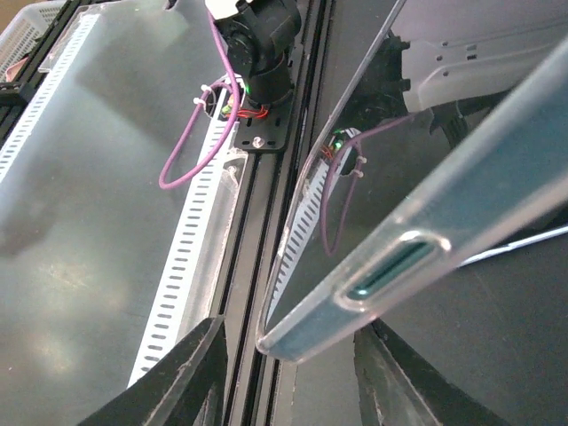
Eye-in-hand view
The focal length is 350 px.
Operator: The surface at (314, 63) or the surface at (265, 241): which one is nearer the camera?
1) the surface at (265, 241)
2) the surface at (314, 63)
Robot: 1
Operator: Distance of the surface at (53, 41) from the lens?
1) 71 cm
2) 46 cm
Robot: 1
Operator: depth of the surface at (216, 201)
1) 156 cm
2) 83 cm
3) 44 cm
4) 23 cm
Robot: 3
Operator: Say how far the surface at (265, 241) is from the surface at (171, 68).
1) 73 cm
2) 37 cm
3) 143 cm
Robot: 2
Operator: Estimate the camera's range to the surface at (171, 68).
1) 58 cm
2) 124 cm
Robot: 1
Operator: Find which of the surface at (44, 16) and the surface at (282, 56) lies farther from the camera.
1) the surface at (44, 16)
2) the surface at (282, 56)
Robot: 1
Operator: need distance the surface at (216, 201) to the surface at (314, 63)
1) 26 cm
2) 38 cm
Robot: 1
